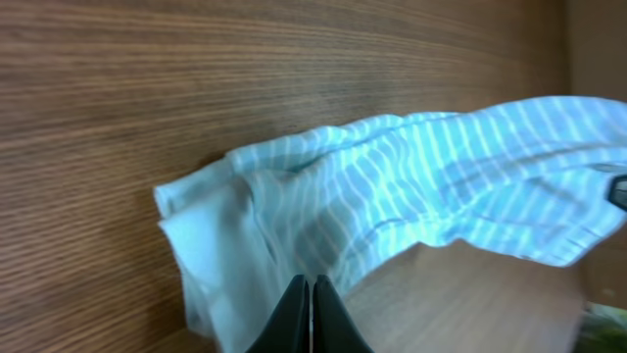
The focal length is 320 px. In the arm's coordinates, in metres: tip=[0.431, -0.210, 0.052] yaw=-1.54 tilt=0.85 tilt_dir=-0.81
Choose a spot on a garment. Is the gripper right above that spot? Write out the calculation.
Garment: at (320, 199)
Where the gripper would land: (236, 263)
Gap right in the image ≈ 0.047 m
Gap up in the image ≈ 0.027 m
Image right, in the arm's axes = (cos(yaw), sin(yaw)) = (cos(-1.54), sin(-1.54)) = (0.031, -1.000)
Image up, in the arm's axes = (-sin(yaw), cos(yaw)) = (1.000, 0.031)
Move = gap right × image right + gap up × image up = 0.047 × (0.031, -1.000) + 0.027 × (1.000, 0.031) = (0.028, -0.046) m
Goal = tip + move = (0.431, -0.210) + (0.028, -0.046) = (0.459, -0.256) m
Distance to move = √(0.028² + (-0.046)²) = 0.054 m
Lined up (within 0.02 m)? 0.054 ≥ 0.02, so no
